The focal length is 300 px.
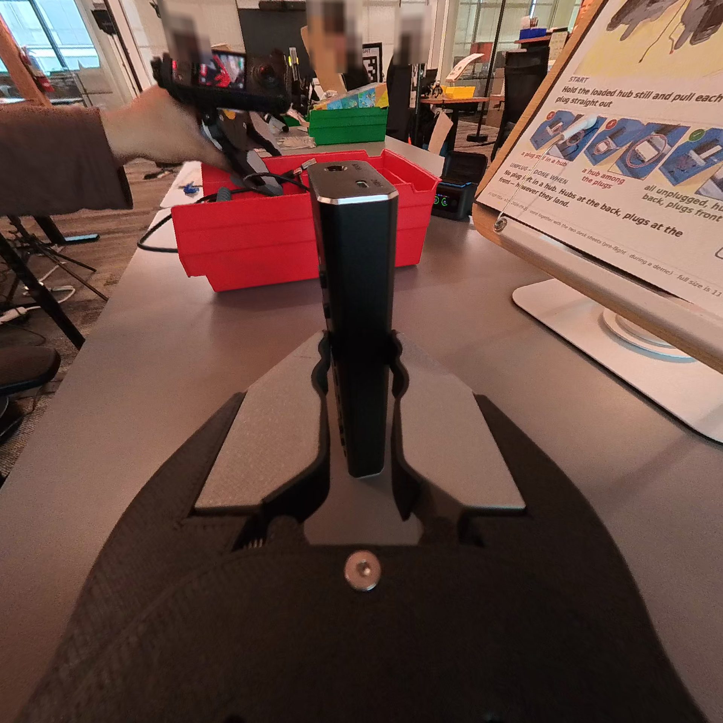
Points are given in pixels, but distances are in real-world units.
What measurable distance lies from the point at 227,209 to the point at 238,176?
157 mm

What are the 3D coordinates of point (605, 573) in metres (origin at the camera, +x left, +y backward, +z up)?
(-0.043, -0.053, -0.037)

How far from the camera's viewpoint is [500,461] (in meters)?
0.073

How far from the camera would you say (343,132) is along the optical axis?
110.9cm

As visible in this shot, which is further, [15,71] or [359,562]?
[15,71]

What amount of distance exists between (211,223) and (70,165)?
0.185 meters

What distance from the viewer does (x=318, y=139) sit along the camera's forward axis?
1.113 m

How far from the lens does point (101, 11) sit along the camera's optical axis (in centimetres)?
417.1

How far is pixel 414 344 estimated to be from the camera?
0.397 feet

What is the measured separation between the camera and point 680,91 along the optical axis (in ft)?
0.630

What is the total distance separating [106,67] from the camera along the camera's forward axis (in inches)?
185.65

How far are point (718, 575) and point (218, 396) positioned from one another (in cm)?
32.6

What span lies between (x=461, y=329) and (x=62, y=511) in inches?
13.12

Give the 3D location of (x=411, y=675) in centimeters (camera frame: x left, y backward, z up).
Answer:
(-0.7, -4.0, -4.1)

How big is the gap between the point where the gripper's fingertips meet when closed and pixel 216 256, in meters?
0.245

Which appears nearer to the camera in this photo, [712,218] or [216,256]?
[712,218]

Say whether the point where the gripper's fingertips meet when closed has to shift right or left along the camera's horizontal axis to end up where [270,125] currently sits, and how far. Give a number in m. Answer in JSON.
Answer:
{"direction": "left", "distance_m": 0.406}

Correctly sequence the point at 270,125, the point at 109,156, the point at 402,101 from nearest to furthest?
the point at 109,156 < the point at 270,125 < the point at 402,101

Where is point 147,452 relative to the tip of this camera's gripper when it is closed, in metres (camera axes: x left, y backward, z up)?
(0.151, -0.061, -0.079)

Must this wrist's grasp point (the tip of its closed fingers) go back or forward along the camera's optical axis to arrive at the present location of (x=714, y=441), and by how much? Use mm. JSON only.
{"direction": "forward", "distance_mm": 57}

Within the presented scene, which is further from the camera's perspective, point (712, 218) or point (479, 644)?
point (712, 218)

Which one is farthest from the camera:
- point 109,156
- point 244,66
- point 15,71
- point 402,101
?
point 15,71

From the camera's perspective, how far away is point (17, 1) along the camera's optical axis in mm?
4053

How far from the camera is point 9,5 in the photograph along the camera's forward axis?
4023 millimetres

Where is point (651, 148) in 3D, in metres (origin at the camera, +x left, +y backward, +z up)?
(-0.191, -0.200, 0.140)

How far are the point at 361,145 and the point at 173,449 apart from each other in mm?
1214

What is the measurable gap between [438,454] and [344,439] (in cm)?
11.8
